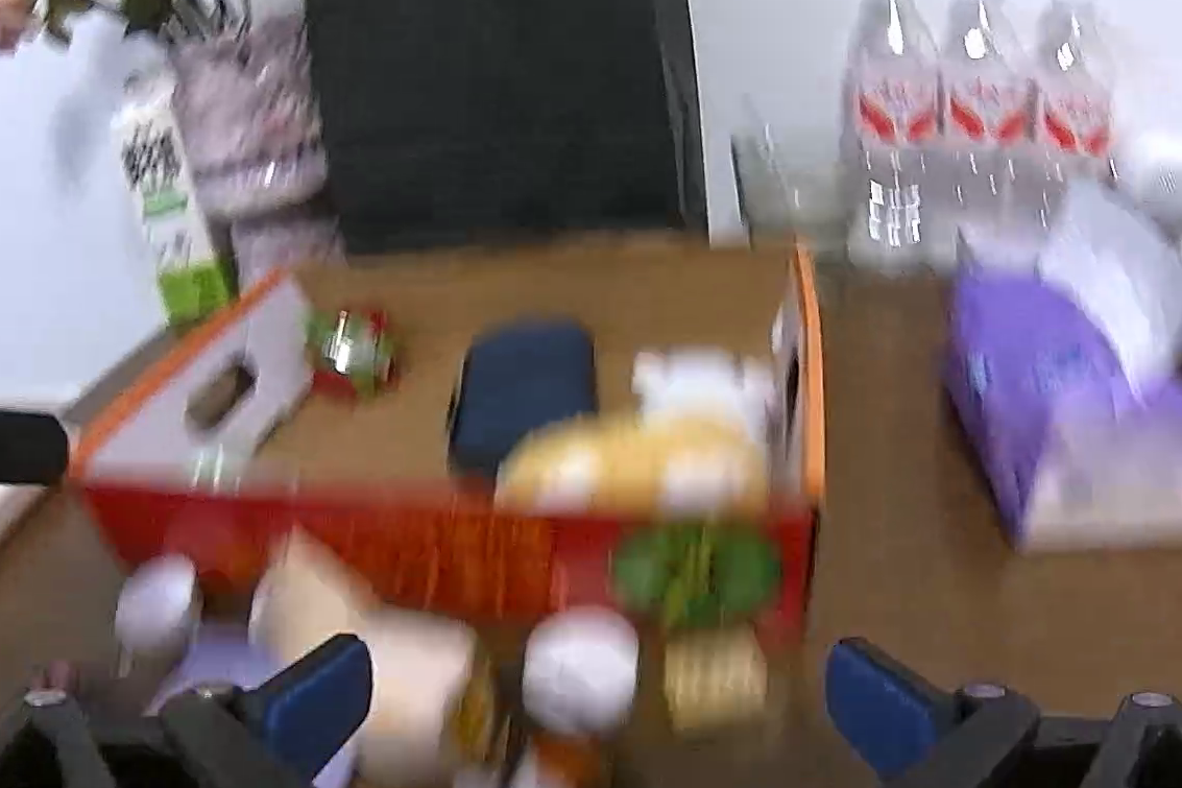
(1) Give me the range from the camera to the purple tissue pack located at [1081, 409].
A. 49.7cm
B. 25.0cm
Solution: B
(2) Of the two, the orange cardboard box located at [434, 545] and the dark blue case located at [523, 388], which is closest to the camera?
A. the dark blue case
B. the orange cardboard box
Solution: B
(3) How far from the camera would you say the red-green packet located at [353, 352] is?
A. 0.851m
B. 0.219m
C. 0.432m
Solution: C
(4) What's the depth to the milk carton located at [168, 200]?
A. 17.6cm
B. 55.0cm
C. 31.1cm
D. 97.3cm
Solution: B
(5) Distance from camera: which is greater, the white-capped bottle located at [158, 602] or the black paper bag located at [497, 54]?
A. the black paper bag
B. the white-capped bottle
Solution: A
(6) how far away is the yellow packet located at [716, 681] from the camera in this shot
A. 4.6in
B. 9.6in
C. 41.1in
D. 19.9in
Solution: B
